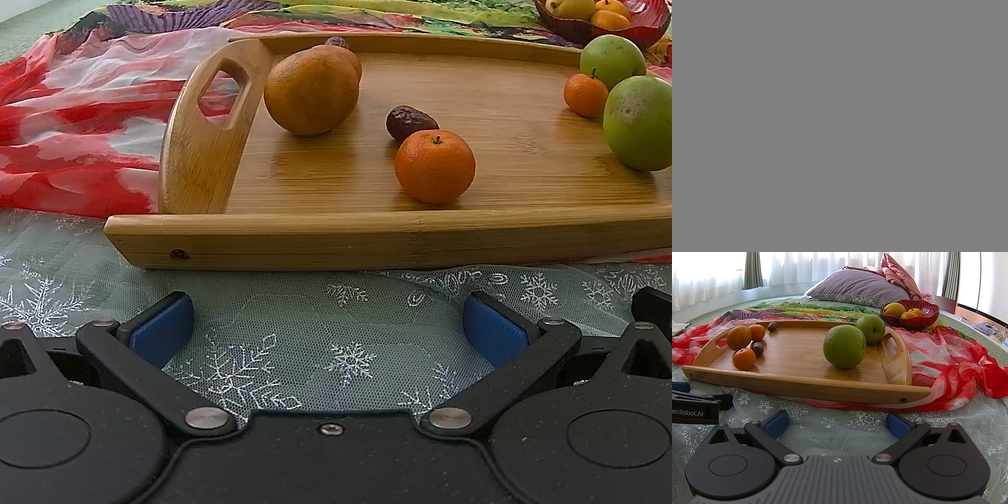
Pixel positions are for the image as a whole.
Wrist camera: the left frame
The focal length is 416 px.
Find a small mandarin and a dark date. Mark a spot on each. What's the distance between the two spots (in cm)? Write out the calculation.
Small mandarin: pixel (435, 166), depth ≈ 17.2 cm
Dark date: pixel (408, 121), depth ≈ 21.3 cm
Difference in the image plane ≈ 2.7 cm
Depth difference = 21.3 - 17.2 = 4.1 cm
Straight-line distance = √(difference in the image plane² + depth difference²) = √(2.7² + 4.1²) = 4.9 cm
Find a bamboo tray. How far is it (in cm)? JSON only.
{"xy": [388, 229], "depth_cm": 14.7}
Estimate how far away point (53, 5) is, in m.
1.083
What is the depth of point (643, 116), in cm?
17.9
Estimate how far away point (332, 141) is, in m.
0.230
